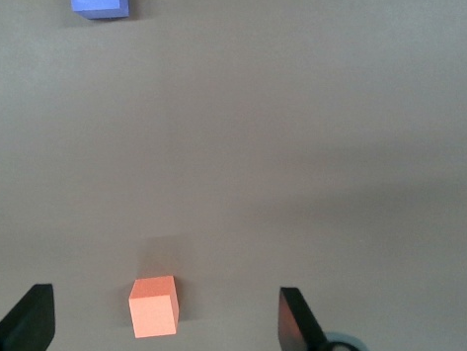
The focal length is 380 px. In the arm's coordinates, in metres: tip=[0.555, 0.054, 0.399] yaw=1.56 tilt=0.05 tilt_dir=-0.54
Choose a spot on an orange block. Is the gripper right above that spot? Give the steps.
Orange block: pixel (152, 306)
Going straight down, the gripper lands at: (192, 151)
Offset right in the image ≈ -0.058 m
Offset up in the image ≈ -0.215 m
Image right, in the arm's axes = (cos(yaw), sin(yaw)) = (cos(1.56), sin(1.56)) = (0.011, 1.000)
Image up, in the arm's axes = (-sin(yaw), cos(yaw)) = (-1.000, 0.011)
Move = offset right × image right + offset up × image up = -0.058 × (0.011, 1.000) + (-0.215) × (-1.000, 0.011) = (0.214, -0.060) m
New position = tip + move = (0.555, 0.054) + (0.214, -0.060) = (0.769, -0.006) m
Length of the move = √(0.214² + (-0.060)²) = 0.222 m
Lined up (within 0.02 m)? 0.222 ≥ 0.02, so no
